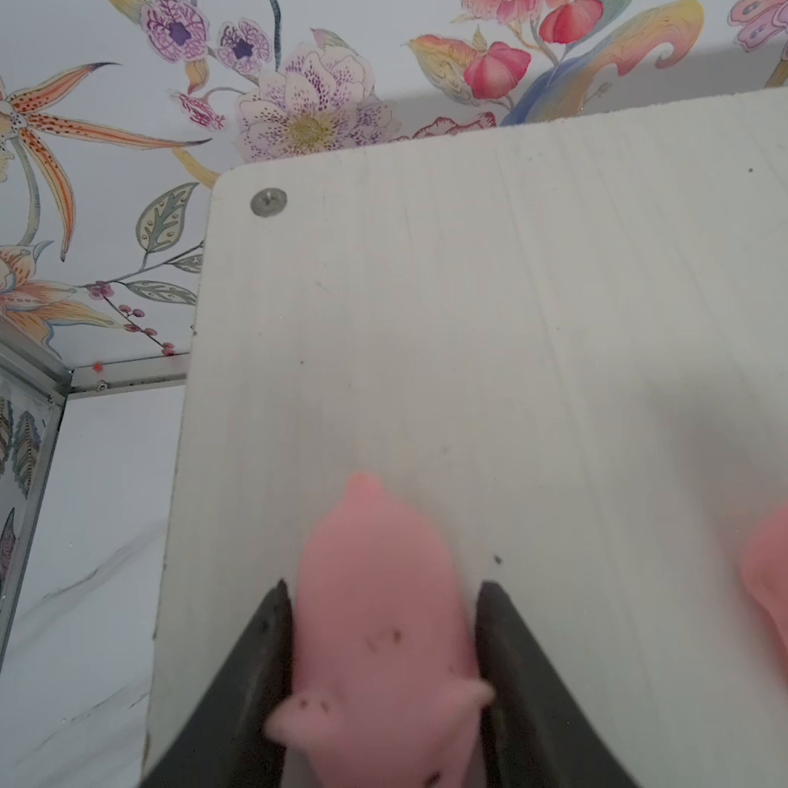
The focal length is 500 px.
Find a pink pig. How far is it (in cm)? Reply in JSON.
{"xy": [390, 697], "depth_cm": 7.1}
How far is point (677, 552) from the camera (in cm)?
10.0
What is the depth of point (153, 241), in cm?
43.5
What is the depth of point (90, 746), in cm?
38.4
